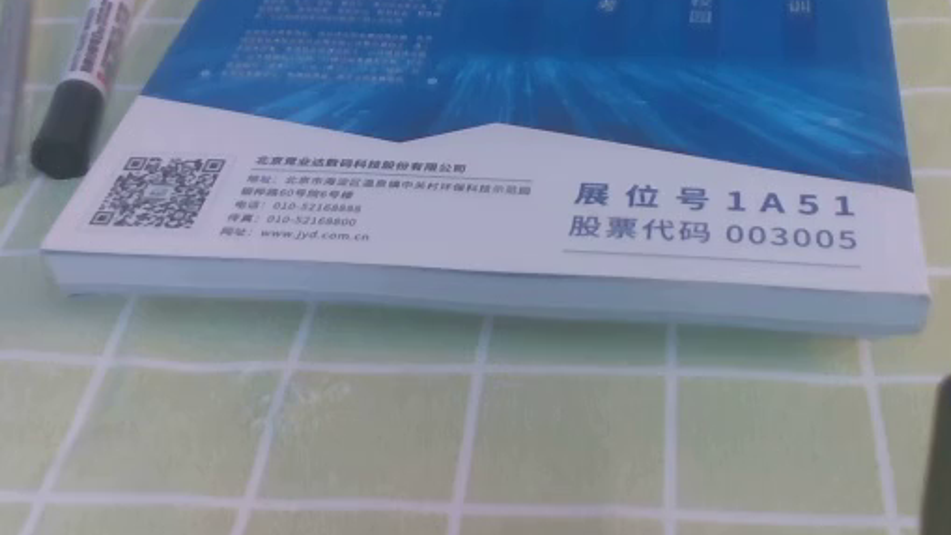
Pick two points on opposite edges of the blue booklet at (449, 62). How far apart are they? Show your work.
Actual span ≈ 20.9 cm
Endpoints: (163, 62), (892, 62)
Span in the image = 892 - 163 = 729 px
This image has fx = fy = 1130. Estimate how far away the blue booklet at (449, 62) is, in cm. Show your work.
Distance = focal length · actual span / span in the image = 1130 · 20.9 / 729 = 32.4 cm
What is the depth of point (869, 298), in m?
0.26
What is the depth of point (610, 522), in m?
0.25
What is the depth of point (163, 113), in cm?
31.3
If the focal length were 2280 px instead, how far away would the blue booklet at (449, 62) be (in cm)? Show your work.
Distance = focal length · actual span / span in the image = 2280 · 20.9 / 729 = 65.4 cm
